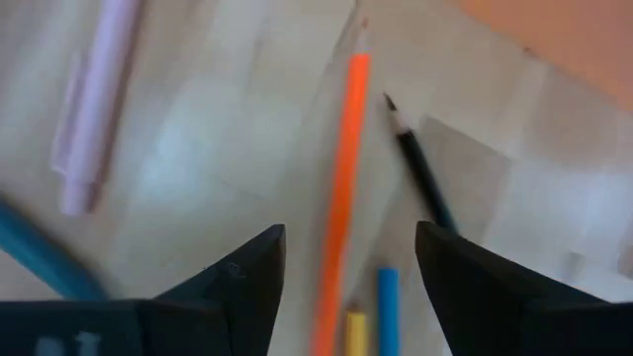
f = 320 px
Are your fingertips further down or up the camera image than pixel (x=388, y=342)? Up
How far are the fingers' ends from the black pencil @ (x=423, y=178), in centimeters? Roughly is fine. 4 cm
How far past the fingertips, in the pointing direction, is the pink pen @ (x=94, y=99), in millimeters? 8 mm
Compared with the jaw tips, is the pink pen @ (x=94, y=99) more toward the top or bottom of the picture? Top
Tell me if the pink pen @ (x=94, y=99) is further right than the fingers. No
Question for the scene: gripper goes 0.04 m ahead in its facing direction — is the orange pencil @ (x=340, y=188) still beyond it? No
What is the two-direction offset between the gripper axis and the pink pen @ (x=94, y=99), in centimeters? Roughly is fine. Left 8 cm, up 5 cm
